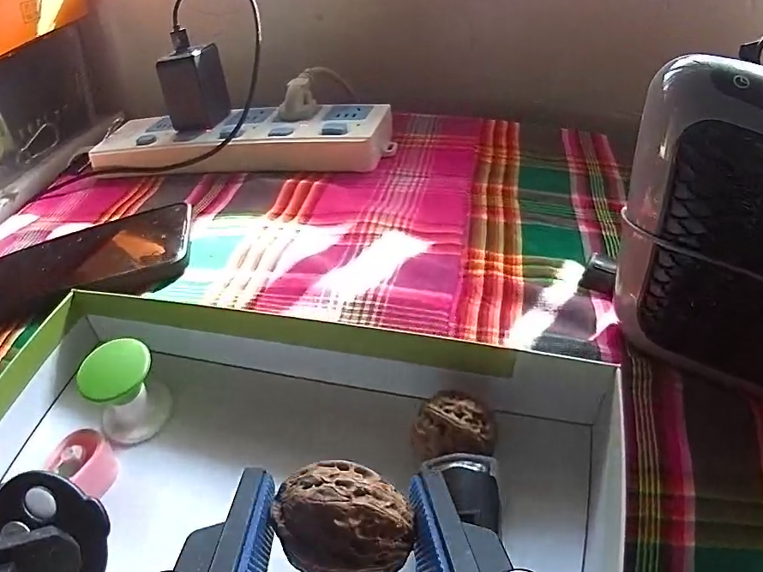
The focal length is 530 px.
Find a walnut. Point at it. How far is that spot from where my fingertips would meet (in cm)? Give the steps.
Where the fingertips would meet: pixel (340, 497), depth ~ 12.9 cm
Walnut: pixel (342, 525), depth ~ 10.2 cm
Forward = object depth - fingertip depth = 10.2 - 12.9 = -2.7 cm
Right of the fingertips ~ 0.0 cm
Down from the fingertips ~ -0.2 cm
Distance = sqrt(forward**2 + right**2 + down**2) = sqrt((-2.7)**2 + 0.0**2 + (-0.2)**2) = 2.7 cm
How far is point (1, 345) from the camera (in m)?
0.27
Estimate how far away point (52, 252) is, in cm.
31.8
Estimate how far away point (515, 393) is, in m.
0.19
